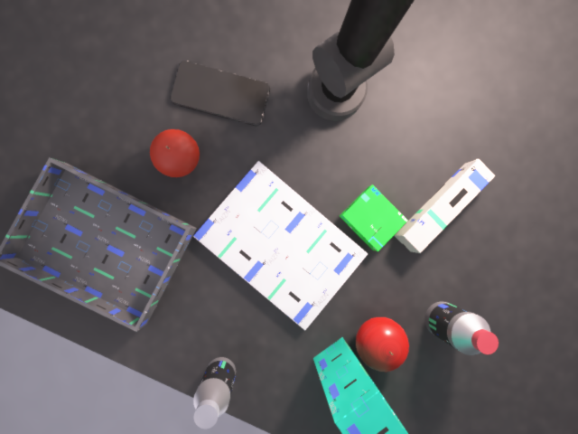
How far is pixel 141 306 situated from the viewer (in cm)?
56.1

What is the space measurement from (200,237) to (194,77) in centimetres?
26.7

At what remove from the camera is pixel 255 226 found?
56.2cm

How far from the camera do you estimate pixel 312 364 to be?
0.58 metres

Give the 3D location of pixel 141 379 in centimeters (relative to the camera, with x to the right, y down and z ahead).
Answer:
(-56.6, 62.1, 131.6)

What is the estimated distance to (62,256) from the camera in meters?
0.56

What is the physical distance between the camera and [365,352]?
521 mm

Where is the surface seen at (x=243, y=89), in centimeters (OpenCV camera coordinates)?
(-7.7, -21.5, 57.8)

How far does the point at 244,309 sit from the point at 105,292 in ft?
0.74

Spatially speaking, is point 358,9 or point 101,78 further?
point 101,78

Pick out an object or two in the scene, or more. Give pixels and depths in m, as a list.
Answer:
- bottle [214,391]: 0.461 m
- tray [95,244]: 0.561 m
- box [354,394]: 0.408 m

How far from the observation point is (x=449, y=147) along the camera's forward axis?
1.978ft

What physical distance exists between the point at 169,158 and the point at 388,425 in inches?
17.67

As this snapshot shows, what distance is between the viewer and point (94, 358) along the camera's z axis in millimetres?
1309

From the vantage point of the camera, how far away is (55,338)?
1.30 meters

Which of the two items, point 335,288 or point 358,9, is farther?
point 335,288

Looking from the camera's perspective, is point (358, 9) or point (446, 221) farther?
point (446, 221)

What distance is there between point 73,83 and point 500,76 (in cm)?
73.8
